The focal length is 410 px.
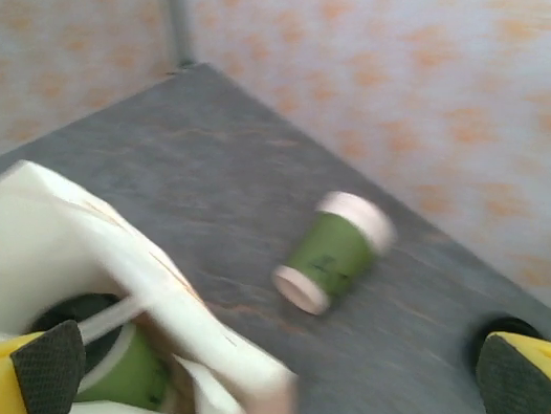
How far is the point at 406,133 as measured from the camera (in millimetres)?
515

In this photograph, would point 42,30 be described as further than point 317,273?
Yes

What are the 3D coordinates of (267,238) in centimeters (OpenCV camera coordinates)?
(-1.0, 4.1, 54.3)

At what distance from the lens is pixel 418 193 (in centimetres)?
55.4

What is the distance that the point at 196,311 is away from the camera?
0.205 meters

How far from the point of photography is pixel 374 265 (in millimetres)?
519

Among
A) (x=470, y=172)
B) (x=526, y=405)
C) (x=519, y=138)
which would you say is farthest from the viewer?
(x=470, y=172)

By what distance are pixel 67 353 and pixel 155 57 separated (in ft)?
2.666

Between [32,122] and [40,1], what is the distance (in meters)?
0.206

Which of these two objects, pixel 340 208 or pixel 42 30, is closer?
pixel 340 208

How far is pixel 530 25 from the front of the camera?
34.8cm

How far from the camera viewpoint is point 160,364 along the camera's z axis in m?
0.375

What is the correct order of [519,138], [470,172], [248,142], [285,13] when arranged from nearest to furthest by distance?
1. [519,138]
2. [470,172]
3. [285,13]
4. [248,142]

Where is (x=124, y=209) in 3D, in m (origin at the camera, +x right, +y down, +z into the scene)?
(-0.212, 0.003, 0.571)

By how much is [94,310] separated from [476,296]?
42.2 cm

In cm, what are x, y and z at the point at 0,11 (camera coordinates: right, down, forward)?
(-40.2, -28.6, 58.5)

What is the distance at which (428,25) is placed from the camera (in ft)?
1.367

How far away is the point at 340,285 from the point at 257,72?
0.408m

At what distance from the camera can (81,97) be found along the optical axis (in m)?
0.750

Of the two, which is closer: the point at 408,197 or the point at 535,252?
the point at 535,252

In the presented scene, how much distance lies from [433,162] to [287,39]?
0.274m

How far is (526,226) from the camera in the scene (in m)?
0.455

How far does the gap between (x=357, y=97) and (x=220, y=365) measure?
437mm
